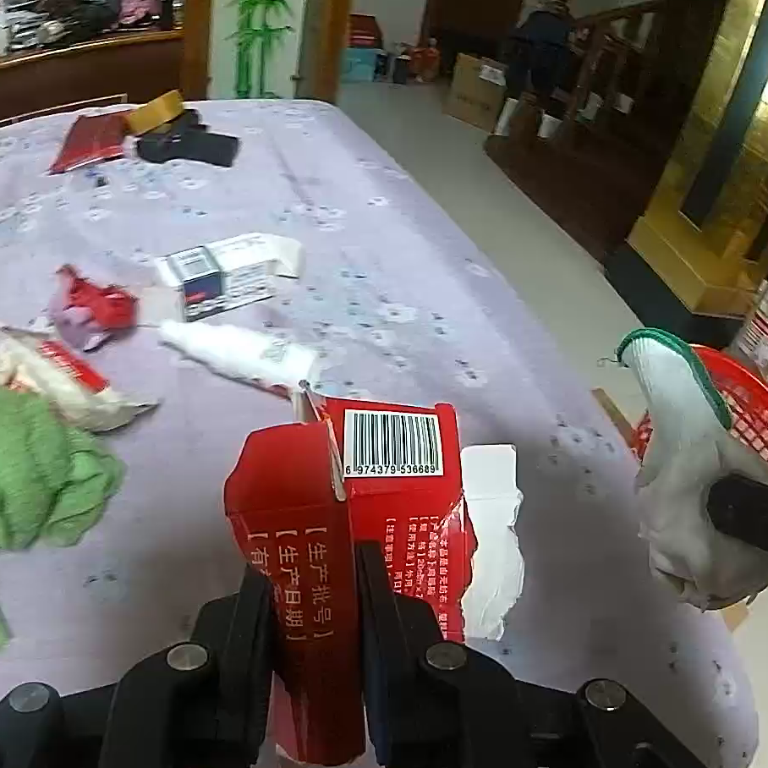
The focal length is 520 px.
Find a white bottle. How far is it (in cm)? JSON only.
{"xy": [251, 357], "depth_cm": 28.0}
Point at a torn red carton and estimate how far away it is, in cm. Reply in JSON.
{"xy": [364, 471], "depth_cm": 12.3}
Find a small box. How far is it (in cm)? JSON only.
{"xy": [477, 82], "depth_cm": 279.9}
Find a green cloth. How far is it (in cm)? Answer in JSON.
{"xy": [16, 474], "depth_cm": 19.1}
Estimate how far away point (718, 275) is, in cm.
142.1
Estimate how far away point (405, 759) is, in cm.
6.3
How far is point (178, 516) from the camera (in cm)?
24.1
